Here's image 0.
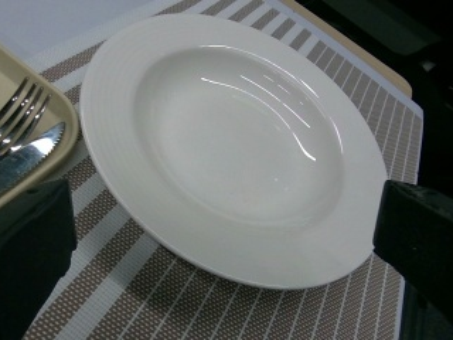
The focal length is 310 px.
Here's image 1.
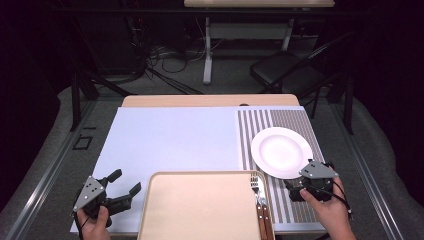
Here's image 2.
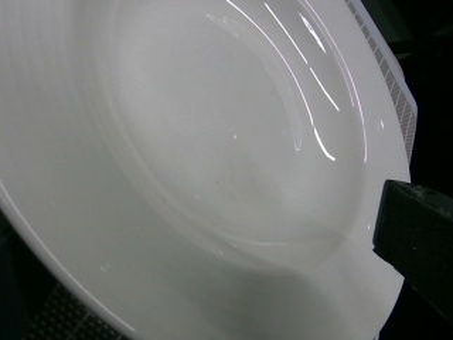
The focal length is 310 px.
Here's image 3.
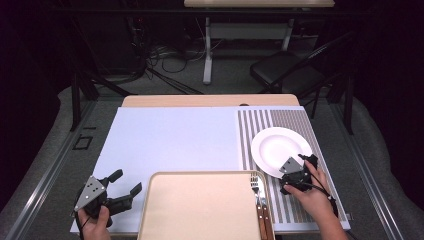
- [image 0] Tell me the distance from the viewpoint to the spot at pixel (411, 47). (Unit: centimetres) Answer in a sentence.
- The estimated depth of the spot at pixel (411, 47) from the camera is 142.7 centimeters.
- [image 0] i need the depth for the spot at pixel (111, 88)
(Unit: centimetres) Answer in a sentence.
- The camera sees the spot at pixel (111, 88) at a depth of 17.3 centimeters.
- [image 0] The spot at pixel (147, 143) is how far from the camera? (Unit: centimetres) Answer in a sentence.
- The distance from the camera to the spot at pixel (147, 143) is 18.0 centimeters.
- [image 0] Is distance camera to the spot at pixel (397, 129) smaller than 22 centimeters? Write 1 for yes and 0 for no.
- 0
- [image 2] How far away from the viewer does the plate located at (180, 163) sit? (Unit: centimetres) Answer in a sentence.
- The range from the camera to the plate located at (180, 163) is 11.7 centimeters.
